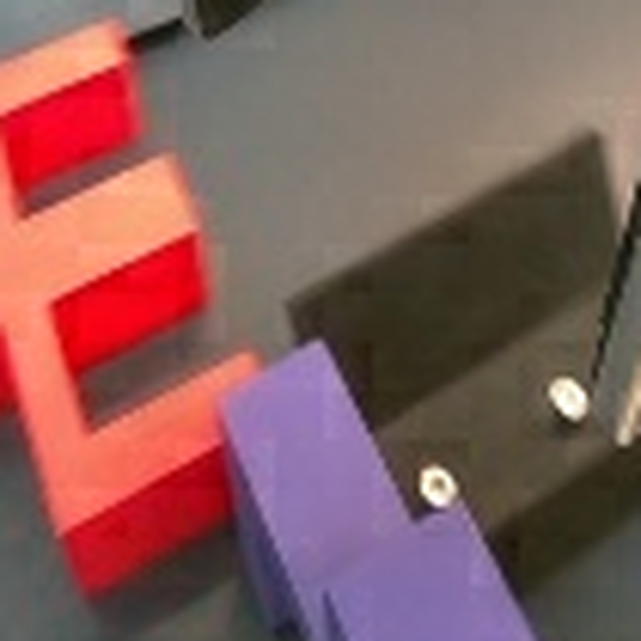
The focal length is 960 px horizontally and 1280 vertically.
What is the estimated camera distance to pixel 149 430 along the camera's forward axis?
11.07 inches

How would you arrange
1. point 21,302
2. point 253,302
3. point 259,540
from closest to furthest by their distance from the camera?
point 259,540
point 21,302
point 253,302

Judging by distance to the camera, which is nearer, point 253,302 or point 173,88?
point 253,302

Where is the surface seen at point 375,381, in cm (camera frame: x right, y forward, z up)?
(1.8, 30.4, -1.5)

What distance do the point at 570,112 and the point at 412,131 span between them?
0.06 m

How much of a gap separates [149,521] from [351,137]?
0.495 feet

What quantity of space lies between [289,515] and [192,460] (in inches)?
2.38

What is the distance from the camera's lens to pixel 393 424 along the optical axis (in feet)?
1.01

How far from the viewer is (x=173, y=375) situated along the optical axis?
1.075 ft

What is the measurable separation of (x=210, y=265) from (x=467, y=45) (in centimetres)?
13.5

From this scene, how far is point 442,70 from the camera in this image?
395 millimetres

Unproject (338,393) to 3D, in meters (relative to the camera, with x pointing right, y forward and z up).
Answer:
(0.005, 0.240, -0.014)

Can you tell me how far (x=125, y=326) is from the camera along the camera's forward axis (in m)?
0.33

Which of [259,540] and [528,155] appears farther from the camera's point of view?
[528,155]

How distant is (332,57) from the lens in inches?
15.76

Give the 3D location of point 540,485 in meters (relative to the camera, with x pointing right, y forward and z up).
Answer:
(0.069, 0.295, -0.039)

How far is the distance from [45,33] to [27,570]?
0.573 feet

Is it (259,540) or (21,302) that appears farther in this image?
(21,302)

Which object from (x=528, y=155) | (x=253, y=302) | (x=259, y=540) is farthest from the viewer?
(x=528, y=155)

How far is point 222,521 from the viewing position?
0.984ft

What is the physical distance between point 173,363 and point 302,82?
11.4 cm

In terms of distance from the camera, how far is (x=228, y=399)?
0.24 m

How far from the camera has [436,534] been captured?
0.18m
